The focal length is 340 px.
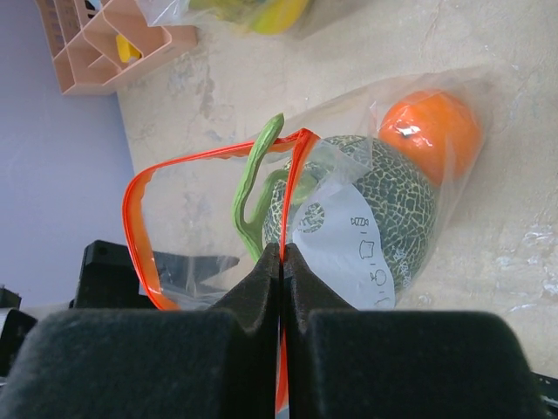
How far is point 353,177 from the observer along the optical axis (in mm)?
188

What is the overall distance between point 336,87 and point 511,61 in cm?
15.9

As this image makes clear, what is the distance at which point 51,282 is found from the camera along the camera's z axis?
0.646 metres

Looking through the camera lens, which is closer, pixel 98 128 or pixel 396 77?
pixel 396 77

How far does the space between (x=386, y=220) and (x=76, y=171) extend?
681mm

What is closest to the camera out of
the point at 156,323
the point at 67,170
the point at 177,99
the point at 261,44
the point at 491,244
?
the point at 156,323

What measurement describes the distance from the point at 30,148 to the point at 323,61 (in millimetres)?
569

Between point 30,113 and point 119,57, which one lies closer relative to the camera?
point 119,57

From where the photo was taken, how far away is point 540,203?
0.271 metres

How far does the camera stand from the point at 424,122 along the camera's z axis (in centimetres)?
23.0

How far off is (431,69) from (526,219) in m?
0.151

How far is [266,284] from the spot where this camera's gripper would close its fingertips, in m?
0.053

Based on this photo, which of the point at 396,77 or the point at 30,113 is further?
the point at 30,113

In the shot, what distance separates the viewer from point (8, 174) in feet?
1.954

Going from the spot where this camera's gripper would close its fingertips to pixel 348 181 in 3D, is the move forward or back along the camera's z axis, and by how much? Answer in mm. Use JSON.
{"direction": "forward", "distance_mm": 36}

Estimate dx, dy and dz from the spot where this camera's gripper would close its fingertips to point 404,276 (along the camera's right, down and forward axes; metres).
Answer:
(0.071, 0.021, 0.050)

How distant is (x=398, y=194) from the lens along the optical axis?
0.193m

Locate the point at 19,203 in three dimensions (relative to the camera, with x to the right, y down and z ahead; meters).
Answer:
(-0.477, -0.018, 0.608)

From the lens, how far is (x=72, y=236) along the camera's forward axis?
670 millimetres

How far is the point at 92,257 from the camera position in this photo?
0.906 feet

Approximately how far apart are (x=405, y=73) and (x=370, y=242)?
0.204 meters

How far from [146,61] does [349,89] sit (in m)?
0.349

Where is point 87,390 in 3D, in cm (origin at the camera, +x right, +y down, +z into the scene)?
(-1.8, 1.6, 3.0)

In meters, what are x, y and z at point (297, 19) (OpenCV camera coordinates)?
(0.014, -0.214, 0.375)

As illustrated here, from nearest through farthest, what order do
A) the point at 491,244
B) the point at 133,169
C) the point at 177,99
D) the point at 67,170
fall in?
the point at 491,244
the point at 177,99
the point at 67,170
the point at 133,169

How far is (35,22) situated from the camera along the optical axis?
2.038 ft

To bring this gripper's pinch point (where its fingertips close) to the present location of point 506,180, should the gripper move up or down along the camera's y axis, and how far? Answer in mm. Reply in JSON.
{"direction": "up", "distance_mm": 44}
